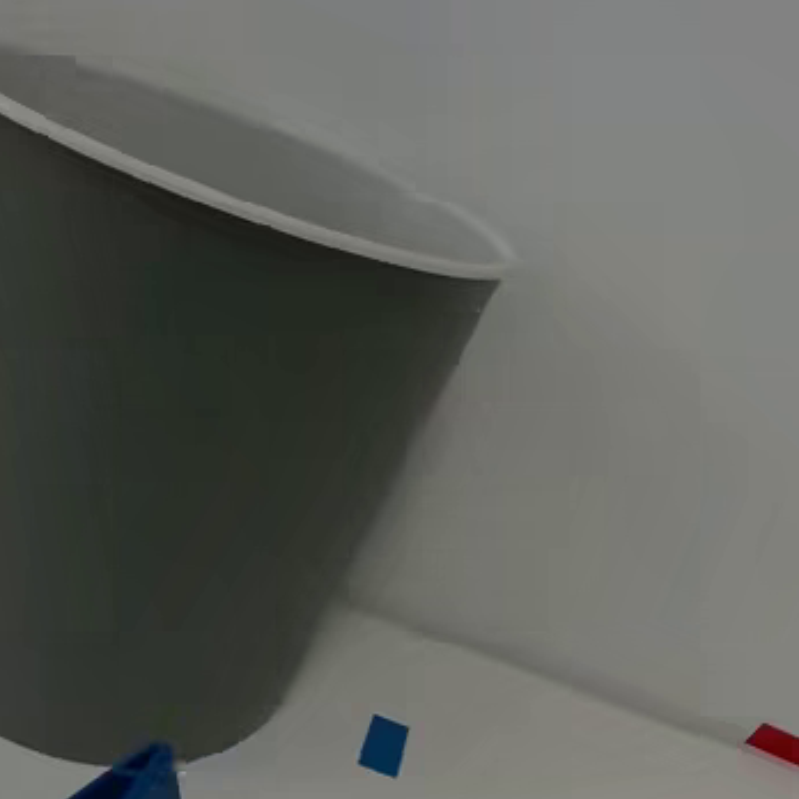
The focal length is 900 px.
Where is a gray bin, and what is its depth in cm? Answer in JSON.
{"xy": [171, 474], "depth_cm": 29.3}
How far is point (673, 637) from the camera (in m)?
0.54
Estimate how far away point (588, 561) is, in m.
0.52
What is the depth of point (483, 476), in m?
0.49
